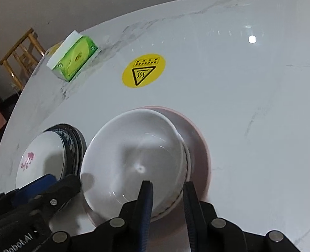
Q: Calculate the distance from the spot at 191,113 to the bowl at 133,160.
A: roughly 14.9 cm
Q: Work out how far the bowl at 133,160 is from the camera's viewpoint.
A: roughly 17.4 cm
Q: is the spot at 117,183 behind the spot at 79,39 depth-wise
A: no
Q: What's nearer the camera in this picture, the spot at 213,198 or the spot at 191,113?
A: the spot at 213,198
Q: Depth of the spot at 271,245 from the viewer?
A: roughly 5.4 cm
